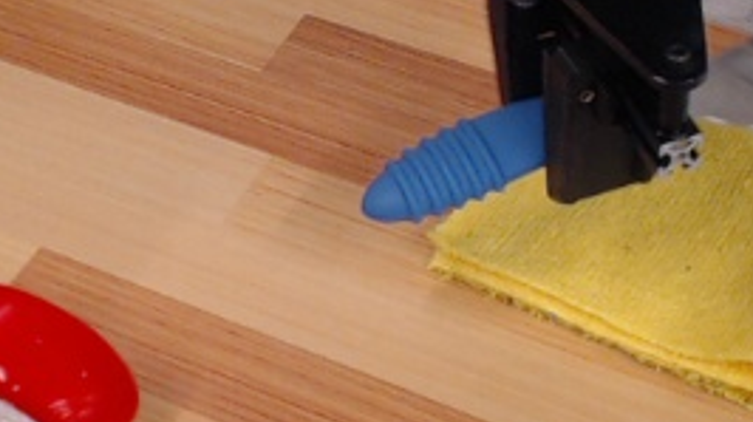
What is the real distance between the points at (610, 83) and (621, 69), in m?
0.004
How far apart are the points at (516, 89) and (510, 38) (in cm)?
1.7
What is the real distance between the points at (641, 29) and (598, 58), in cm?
1.8
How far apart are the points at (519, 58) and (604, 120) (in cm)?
4.5
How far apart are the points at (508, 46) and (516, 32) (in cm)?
0.4
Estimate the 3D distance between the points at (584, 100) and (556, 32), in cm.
4.9
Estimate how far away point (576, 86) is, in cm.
38.3
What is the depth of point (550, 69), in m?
0.43
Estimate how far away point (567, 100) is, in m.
0.39
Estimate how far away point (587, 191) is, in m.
0.41
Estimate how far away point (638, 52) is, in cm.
36.2
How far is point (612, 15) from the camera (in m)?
0.37
